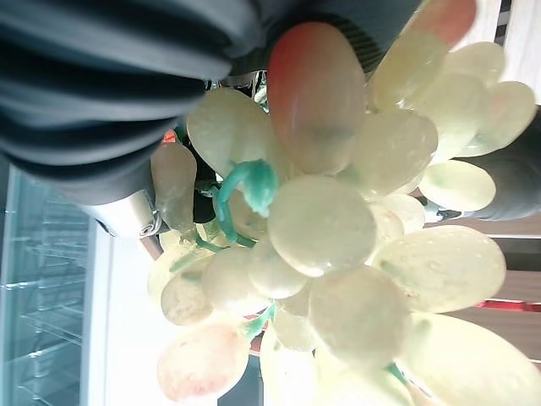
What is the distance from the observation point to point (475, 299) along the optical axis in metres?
0.078

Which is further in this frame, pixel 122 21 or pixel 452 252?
pixel 452 252

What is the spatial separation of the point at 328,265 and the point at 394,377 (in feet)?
0.104

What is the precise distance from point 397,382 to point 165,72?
0.285 feet

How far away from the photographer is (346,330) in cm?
6.6

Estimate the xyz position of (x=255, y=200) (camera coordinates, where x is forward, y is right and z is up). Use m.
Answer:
(0.076, 0.000, 0.004)

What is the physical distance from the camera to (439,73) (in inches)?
3.63

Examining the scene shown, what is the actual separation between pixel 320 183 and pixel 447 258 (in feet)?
0.147

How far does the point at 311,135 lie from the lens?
0.211ft

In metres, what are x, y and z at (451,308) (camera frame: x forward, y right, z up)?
(0.077, 0.058, -0.028)

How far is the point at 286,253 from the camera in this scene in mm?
72

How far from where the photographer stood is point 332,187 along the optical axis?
0.228 ft

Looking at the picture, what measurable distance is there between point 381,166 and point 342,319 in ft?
0.149

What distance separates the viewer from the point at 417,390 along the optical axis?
2.66 inches

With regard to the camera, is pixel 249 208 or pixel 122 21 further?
pixel 249 208

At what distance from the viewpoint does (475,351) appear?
6.6 centimetres

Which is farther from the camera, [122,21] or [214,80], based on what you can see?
[214,80]
